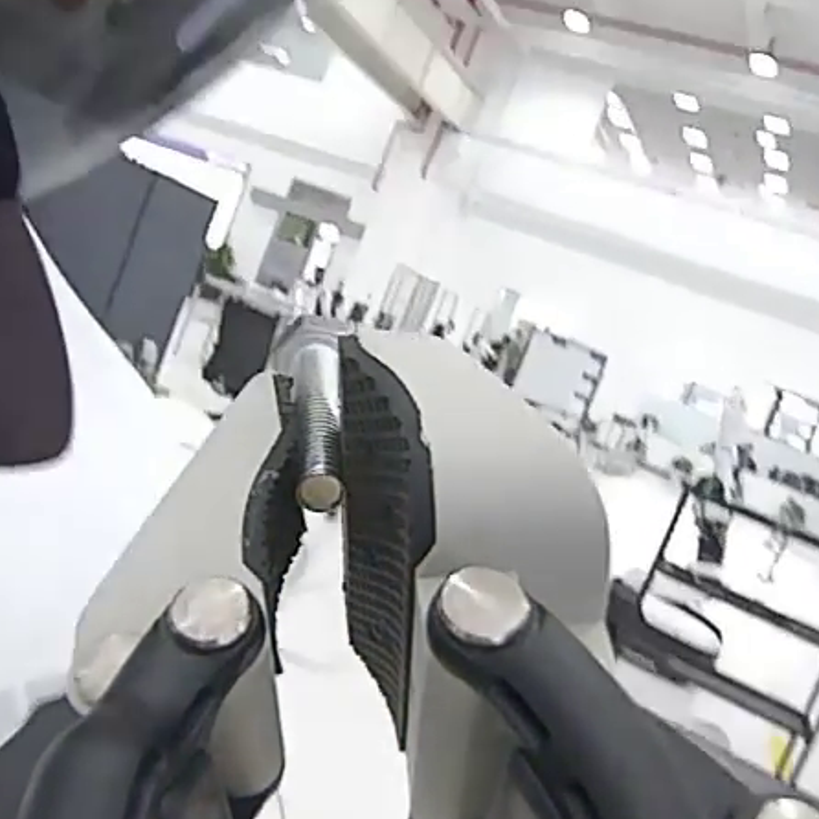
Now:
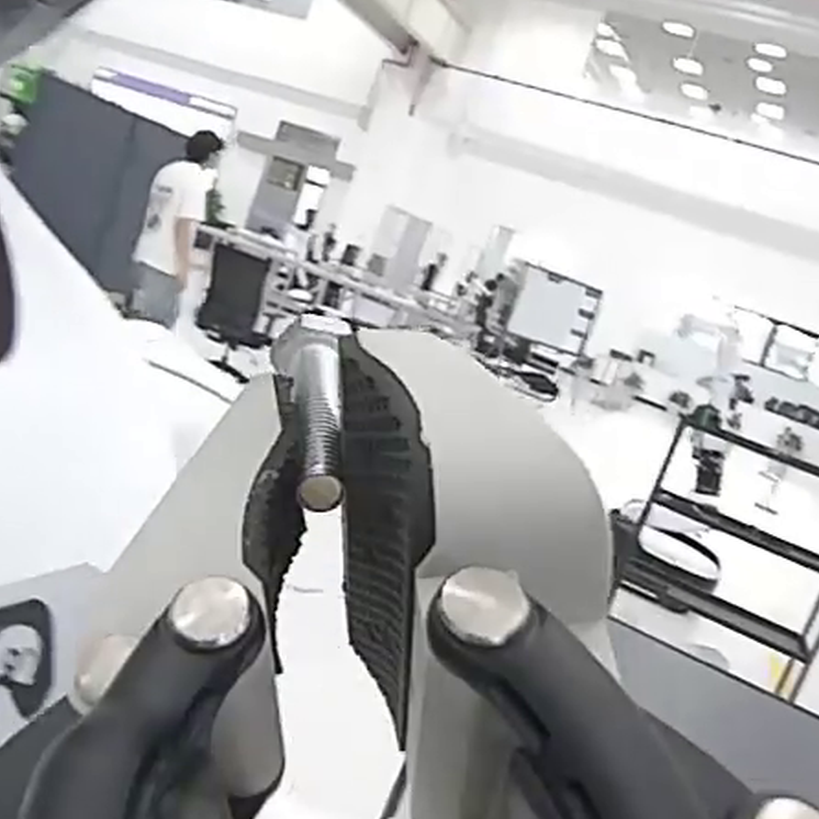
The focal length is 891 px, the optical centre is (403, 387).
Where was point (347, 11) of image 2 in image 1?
[363, 76]
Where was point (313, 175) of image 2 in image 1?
[323, 232]
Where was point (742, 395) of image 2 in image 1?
[746, 465]
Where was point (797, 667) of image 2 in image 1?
[799, 745]
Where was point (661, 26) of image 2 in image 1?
[670, 99]
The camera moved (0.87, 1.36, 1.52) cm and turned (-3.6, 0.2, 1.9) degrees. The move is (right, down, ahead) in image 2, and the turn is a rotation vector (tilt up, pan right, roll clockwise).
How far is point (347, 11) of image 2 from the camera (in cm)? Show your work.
In image 1: (363, 76)
Lens distortion: small
Without the rotation = (363, 76) rotated by (3.6, -0.2, -1.9) degrees = (347, 13)
Shift in y = 13 - 11 = 2 px, too small to triangulate
Estimated depth ≈ 741.5 cm
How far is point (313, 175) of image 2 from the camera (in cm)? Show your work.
In image 1: (323, 232)
Lens distortion: small
Without the rotation = (323, 232) rotated by (3.6, -0.2, -1.9) degrees = (313, 176)
Shift in y = 176 - 175 = 1 px, too small to triangulate
Estimated depth ≈ 726.5 cm
